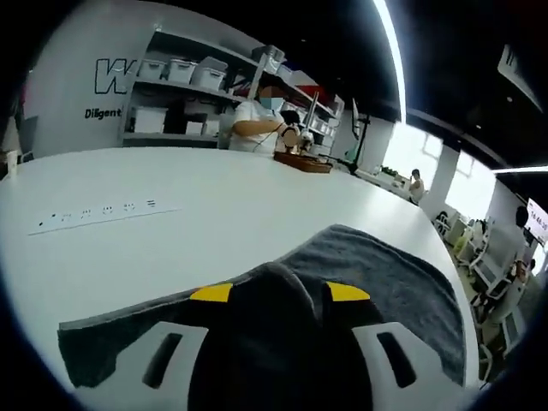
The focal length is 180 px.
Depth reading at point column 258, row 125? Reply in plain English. Depth: 105.6 cm.
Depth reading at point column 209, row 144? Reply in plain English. Depth: 249.8 cm.
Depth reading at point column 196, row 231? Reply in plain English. Depth: 23.5 cm.
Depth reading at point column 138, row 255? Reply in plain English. Depth: 15.5 cm.
